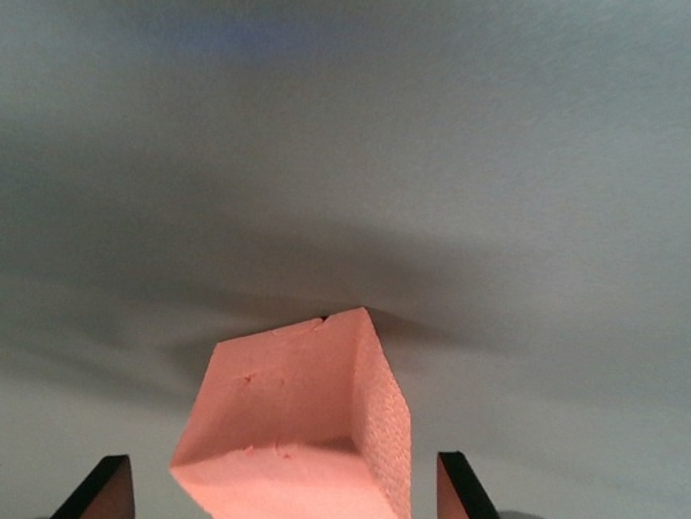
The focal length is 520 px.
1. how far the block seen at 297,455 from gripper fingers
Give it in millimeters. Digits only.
22
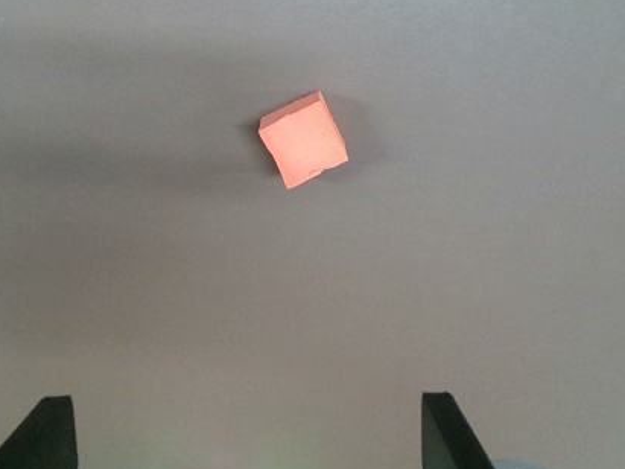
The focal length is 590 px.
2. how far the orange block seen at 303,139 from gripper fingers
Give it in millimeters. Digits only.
370
